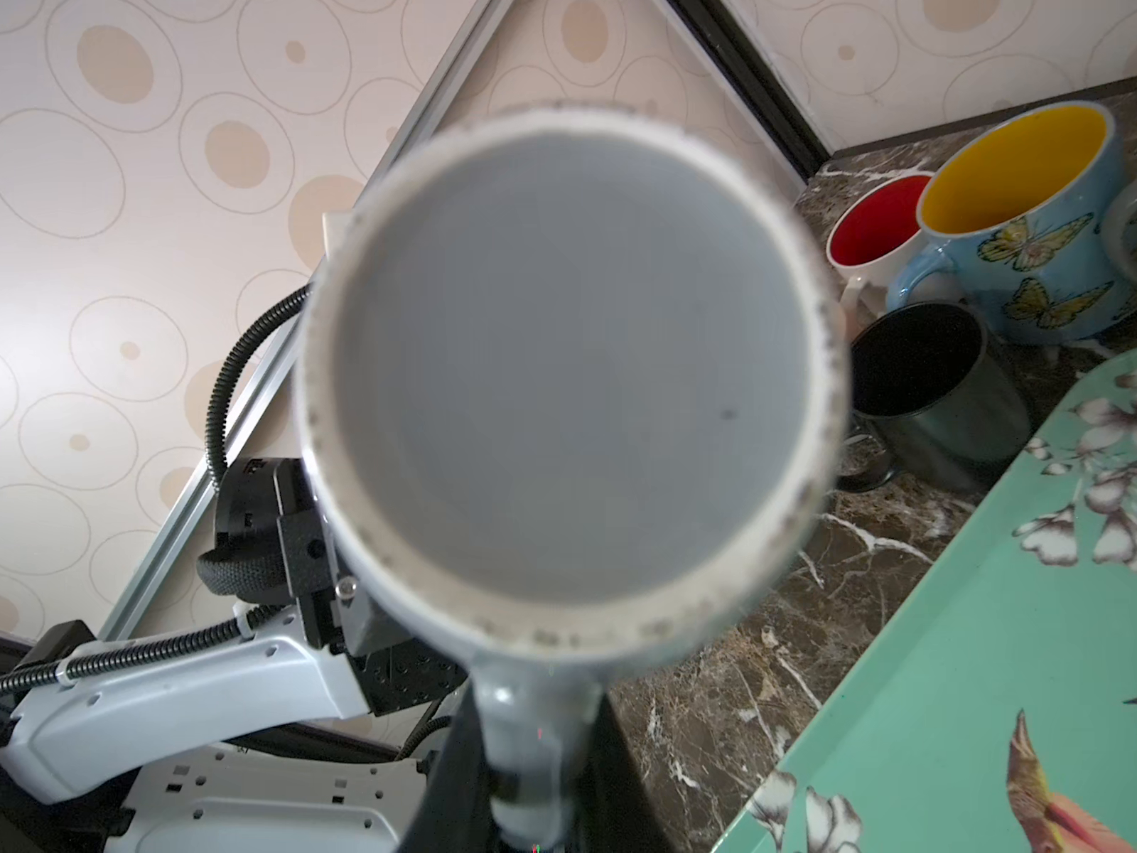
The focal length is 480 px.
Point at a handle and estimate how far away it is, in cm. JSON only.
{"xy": [932, 261], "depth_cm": 30.3}
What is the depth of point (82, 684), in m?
0.251
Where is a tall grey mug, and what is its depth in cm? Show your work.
Pixel: (975, 431)
Edges: (934, 484), (935, 302)
Size in pixels = sqrt((935 - 934)**2 + (484 - 302)**2) = 182 px
Real size ~ 11.1 cm
Distance from the camera = focal length * real size / size in pixels = 480 * 11.1 / 182 = 29.3 cm
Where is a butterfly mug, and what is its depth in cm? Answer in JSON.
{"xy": [1060, 286], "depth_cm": 28.0}
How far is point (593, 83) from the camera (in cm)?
56.5
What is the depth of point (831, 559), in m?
0.366
